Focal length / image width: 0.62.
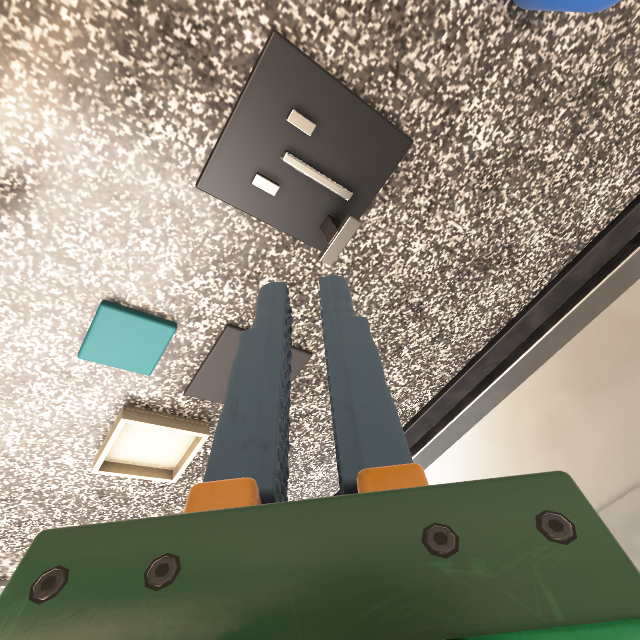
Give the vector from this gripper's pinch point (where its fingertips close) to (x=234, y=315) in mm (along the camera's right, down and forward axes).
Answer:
(-105, 3, 365)

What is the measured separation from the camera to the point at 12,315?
0.459m

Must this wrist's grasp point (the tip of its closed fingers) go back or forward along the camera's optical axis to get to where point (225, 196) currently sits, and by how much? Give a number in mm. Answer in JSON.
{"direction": "forward", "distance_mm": 261}

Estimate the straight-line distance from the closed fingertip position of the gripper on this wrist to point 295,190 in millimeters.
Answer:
305

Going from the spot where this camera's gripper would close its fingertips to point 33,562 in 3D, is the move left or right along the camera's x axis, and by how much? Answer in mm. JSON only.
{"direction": "left", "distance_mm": 34}

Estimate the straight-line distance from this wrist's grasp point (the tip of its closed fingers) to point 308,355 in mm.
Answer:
435

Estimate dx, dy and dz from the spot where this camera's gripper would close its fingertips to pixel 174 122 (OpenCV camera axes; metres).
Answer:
(-0.130, -0.176, 0.215)

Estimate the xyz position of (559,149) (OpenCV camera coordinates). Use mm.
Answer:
(294, -209, 502)

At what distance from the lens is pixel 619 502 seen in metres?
1.434

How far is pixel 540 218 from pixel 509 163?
0.109 metres

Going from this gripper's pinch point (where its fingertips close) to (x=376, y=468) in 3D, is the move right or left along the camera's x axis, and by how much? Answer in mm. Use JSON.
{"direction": "right", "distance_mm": 17}

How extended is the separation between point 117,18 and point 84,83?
5.9 cm

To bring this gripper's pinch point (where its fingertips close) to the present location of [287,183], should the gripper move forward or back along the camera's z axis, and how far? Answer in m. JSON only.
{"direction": "forward", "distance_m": 0.268}

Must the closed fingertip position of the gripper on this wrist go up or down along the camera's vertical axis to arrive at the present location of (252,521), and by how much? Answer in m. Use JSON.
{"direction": "down", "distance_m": 0.038}

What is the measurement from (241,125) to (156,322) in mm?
249

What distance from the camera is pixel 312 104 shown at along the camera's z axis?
39.5 centimetres

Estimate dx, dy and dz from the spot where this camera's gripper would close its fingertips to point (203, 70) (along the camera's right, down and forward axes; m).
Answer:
(-0.098, -0.213, 0.196)

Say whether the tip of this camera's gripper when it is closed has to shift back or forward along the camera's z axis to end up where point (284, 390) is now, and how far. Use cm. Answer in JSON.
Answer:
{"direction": "back", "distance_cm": 5.7}

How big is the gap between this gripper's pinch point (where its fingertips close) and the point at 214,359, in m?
0.420

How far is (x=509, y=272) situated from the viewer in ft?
1.993
